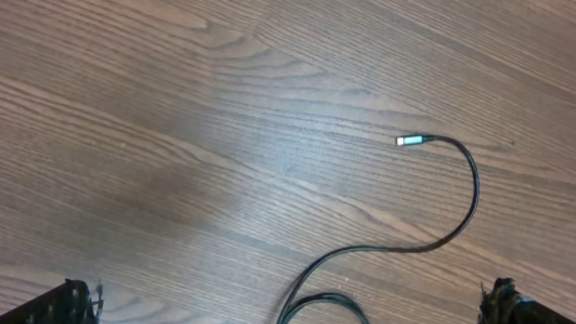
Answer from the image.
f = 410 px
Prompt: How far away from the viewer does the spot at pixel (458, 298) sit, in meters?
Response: 0.474 m

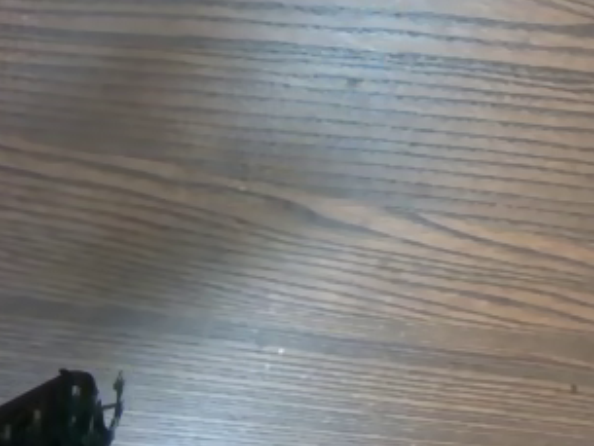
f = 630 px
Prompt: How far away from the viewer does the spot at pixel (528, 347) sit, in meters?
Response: 0.353 m

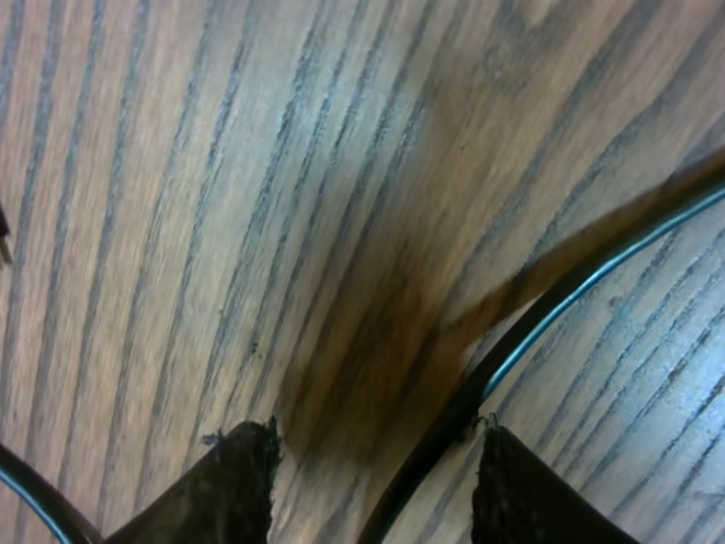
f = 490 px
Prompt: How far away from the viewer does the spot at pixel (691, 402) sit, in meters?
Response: 0.094 m

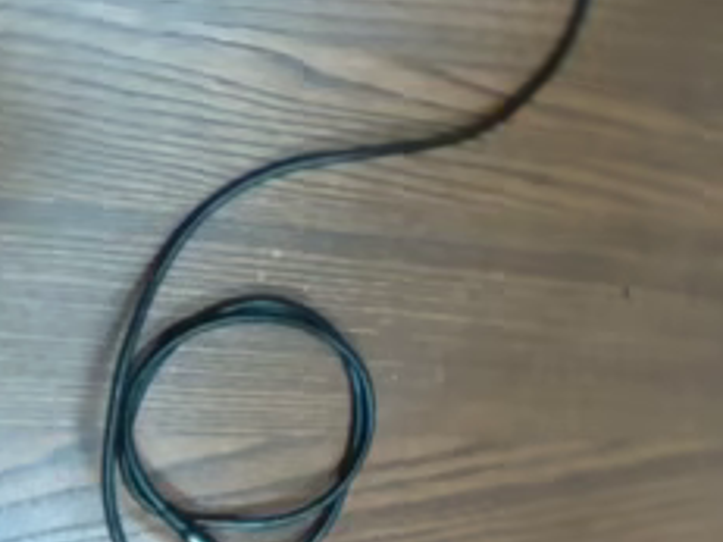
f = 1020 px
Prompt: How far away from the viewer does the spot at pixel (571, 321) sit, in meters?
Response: 0.478 m

